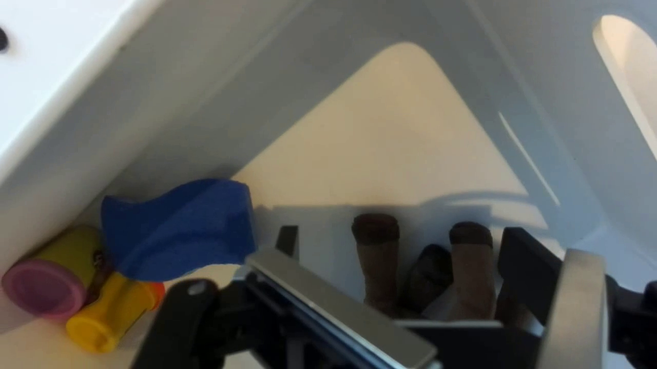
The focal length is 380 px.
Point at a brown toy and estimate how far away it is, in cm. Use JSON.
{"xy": [377, 272], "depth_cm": 26.8}
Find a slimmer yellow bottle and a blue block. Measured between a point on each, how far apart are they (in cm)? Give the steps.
Slimmer yellow bottle: at (110, 310), depth ≈ 28.2 cm
Blue block: at (179, 231), depth ≈ 29.5 cm
Offset across the image ≈ 7.4 cm
Depth offset = 29.5 − 28.2 = 1.3 cm
Distance = √(offset across the image² + depth offset²) = √(7.4² + 1.3²) = 7.5 cm
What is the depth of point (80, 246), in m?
0.28
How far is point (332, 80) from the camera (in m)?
0.25
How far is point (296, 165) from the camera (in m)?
0.28
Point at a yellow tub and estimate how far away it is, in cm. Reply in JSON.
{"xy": [46, 287], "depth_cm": 26.1}
